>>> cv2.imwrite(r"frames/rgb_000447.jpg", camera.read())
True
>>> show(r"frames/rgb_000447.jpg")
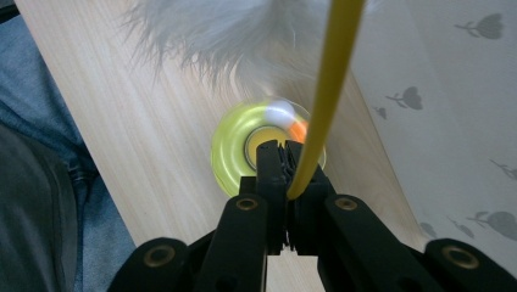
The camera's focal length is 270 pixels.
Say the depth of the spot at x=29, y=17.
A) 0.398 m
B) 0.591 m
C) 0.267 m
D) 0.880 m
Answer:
C
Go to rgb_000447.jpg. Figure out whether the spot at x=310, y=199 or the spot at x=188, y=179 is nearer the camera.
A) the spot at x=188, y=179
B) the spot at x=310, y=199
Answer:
B
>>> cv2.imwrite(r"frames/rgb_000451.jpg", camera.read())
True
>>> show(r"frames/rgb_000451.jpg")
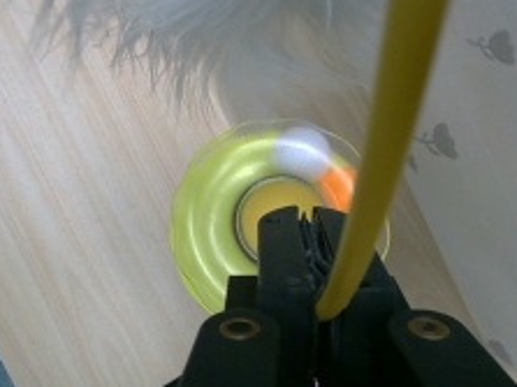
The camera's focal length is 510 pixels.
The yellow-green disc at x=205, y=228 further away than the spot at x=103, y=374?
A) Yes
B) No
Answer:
B
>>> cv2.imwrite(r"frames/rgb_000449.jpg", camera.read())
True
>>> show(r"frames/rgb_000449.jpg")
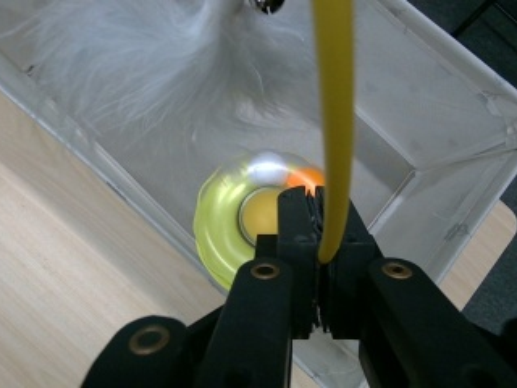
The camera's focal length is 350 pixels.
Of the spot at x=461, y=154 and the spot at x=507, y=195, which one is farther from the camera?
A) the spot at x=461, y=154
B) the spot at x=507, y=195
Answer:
B
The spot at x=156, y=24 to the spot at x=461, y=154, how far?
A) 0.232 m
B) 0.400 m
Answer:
B
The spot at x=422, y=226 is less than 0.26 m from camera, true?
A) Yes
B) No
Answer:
B
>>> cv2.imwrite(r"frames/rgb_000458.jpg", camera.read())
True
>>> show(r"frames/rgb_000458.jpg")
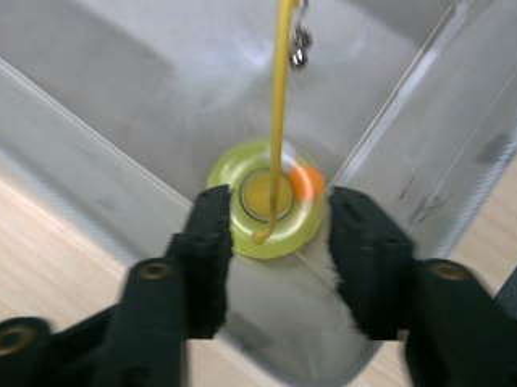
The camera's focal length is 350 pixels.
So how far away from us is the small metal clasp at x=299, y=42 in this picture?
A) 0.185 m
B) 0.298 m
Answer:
B
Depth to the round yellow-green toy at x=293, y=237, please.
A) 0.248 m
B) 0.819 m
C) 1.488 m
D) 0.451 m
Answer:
A
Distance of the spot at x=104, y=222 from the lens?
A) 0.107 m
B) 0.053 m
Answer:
A
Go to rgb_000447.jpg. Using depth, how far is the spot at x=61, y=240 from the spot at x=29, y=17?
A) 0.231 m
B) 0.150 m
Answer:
A
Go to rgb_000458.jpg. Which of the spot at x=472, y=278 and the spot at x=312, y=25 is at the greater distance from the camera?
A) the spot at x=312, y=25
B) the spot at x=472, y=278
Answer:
A
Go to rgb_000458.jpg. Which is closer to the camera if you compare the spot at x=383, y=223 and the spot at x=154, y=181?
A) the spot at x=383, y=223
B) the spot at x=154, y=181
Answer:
A
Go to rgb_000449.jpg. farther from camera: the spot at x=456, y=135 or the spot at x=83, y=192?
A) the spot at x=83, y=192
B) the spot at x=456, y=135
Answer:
A
